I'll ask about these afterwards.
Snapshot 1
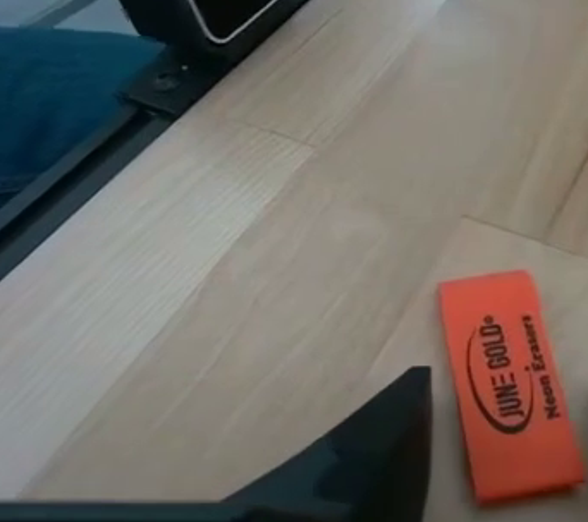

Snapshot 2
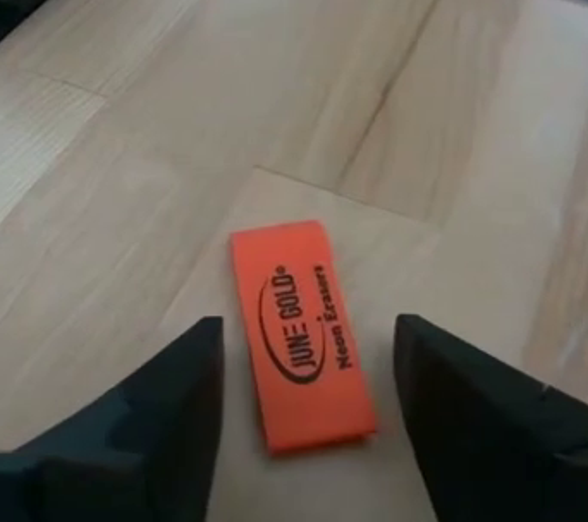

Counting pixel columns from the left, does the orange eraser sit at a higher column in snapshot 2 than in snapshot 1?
No
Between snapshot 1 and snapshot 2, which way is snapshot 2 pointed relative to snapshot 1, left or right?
Right
